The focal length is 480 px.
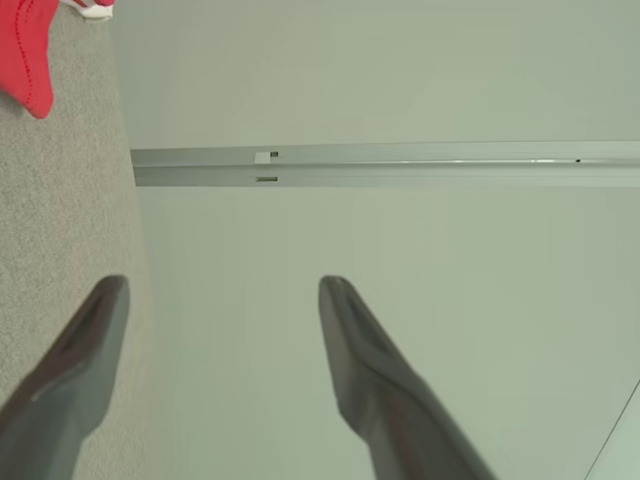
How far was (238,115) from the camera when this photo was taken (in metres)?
0.728

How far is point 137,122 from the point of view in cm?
71.6

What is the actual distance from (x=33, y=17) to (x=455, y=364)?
957mm

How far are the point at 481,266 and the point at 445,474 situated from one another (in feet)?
2.832

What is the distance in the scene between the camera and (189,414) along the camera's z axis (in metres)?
1.046

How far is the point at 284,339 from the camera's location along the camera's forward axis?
3.137ft

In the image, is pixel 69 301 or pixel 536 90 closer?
pixel 69 301

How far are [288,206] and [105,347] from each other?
742 millimetres

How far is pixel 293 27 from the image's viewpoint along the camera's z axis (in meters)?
0.678

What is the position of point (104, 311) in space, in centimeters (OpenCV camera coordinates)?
(-4.2, 1.4, 8.7)

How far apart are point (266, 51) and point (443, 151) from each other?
30.4 centimetres

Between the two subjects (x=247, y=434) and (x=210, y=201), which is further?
(x=247, y=434)

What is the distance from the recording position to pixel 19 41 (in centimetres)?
18.6

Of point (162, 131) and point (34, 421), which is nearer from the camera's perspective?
point (34, 421)

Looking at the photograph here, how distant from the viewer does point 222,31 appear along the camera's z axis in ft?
2.192

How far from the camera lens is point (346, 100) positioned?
0.734 m

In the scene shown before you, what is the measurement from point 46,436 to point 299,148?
0.725 m

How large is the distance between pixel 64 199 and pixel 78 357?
21.2 cm

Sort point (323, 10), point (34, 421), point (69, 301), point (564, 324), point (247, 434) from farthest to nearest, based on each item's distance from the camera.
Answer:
point (247, 434) → point (564, 324) → point (323, 10) → point (69, 301) → point (34, 421)

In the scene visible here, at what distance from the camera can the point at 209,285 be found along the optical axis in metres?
0.884

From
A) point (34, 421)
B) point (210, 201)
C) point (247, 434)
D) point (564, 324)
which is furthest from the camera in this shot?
point (247, 434)

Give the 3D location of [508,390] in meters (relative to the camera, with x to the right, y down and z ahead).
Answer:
(0.368, 0.301, 1.037)

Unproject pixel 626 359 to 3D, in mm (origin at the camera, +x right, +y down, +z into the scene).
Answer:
(563, 225, 1009)
